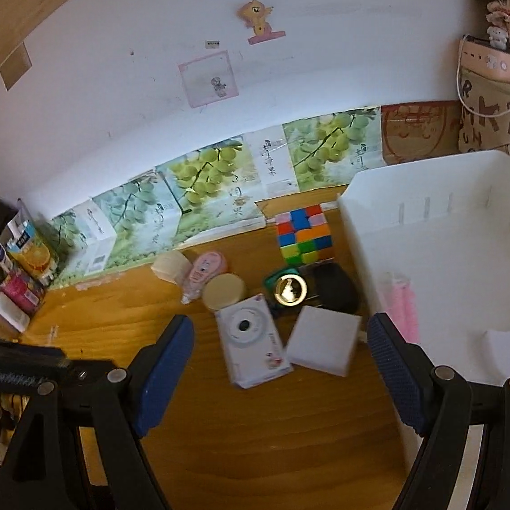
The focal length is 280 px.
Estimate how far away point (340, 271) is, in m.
0.286
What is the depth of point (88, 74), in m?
0.282
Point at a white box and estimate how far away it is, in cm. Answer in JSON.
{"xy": [324, 346], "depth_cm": 22.3}
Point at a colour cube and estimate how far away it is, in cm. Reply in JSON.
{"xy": [305, 234], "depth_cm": 28.9}
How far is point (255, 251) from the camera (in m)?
0.369
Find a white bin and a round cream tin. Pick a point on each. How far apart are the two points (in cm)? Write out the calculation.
White bin: pixel (502, 241), depth ≈ 27.3 cm
Round cream tin: pixel (223, 292), depth ≈ 31.1 cm
Difference in the image plane ≈ 35.5 cm
Depth difference = 31.1 - 27.3 = 3.8 cm
Straight-line distance = √(difference in the image plane² + depth difference²) = √(35.5² + 3.8²) = 35.7 cm
